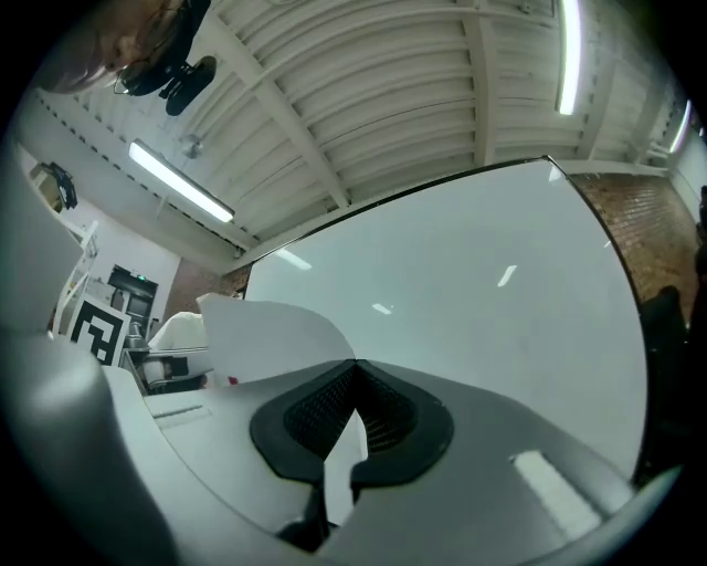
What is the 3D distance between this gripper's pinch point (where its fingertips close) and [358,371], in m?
0.014

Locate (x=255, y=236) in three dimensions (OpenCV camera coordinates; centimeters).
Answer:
(-143.9, -62.4, 216.1)

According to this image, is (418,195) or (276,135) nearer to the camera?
(418,195)

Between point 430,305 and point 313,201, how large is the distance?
182.4cm

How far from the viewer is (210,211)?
1214mm

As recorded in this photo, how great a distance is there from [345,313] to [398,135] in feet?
5.031

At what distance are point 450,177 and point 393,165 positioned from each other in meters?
1.328

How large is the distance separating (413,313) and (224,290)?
2.777 m

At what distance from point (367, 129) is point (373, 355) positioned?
1560 millimetres

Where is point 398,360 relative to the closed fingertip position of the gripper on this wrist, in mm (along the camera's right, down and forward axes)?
(83, 93, 170)

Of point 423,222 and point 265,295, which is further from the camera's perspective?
point 265,295

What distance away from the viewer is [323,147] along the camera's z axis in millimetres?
1202

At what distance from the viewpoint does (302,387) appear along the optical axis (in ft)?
0.226

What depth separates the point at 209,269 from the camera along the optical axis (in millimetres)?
2018

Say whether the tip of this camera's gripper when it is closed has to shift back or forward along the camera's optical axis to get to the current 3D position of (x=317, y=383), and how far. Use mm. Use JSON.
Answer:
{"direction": "back", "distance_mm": 32}

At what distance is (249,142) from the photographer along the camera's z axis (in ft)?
3.388

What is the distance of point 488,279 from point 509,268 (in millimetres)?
47

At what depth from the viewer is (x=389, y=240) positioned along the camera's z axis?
37.1cm

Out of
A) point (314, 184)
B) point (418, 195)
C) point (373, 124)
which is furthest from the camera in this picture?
point (314, 184)

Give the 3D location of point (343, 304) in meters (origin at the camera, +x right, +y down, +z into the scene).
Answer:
(-0.028, 0.057, 0.369)

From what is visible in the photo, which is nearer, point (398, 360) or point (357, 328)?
point (398, 360)

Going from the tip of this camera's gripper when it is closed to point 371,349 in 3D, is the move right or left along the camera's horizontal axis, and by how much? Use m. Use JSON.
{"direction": "right", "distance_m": 0.038}

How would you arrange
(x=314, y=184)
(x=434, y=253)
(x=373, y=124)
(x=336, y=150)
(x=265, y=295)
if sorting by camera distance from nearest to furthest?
(x=434, y=253), (x=265, y=295), (x=373, y=124), (x=336, y=150), (x=314, y=184)

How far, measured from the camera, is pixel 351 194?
1690mm

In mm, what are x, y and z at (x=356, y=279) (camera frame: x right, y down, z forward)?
(2, 0, 377)

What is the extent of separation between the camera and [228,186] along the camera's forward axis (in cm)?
137.8

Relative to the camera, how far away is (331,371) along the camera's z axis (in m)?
0.087
